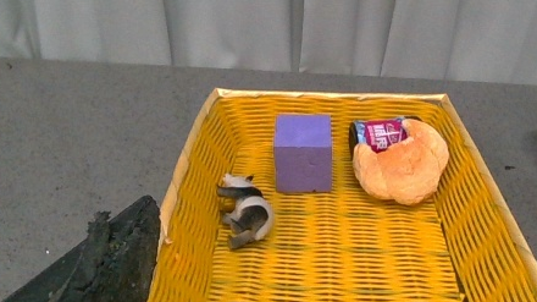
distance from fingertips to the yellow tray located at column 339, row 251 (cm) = 35.0
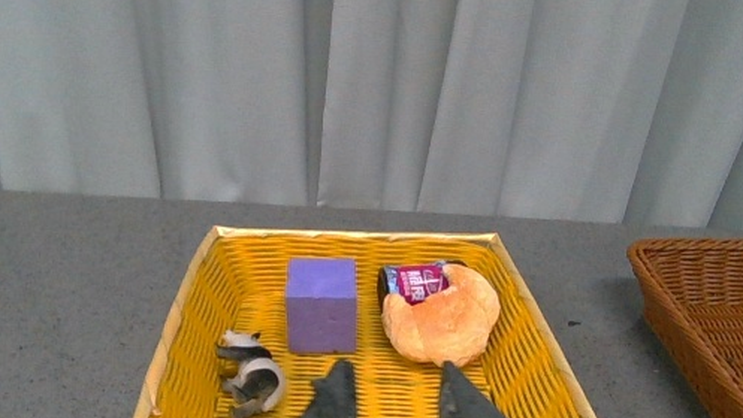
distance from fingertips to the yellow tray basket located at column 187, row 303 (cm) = 38.2
